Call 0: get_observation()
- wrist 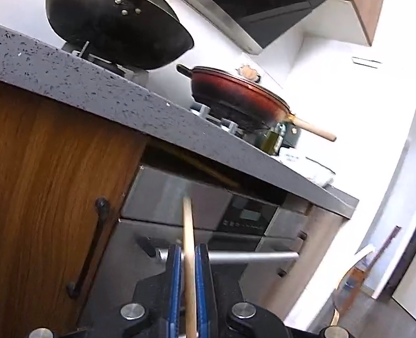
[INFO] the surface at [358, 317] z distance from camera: 226 centimeters
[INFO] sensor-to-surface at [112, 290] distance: 40 centimeters
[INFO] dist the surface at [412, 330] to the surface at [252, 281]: 329 centimeters
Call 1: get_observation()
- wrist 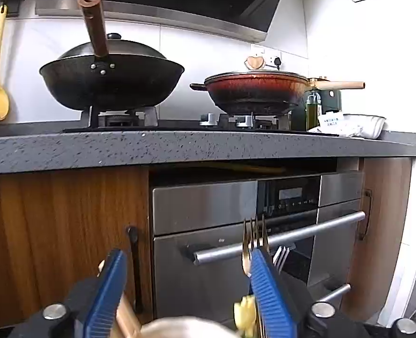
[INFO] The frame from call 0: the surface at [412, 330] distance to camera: 244 centimeters
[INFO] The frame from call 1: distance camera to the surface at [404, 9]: 86 centimeters
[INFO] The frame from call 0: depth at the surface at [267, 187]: 67 centimeters
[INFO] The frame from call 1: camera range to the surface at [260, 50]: 121 centimeters
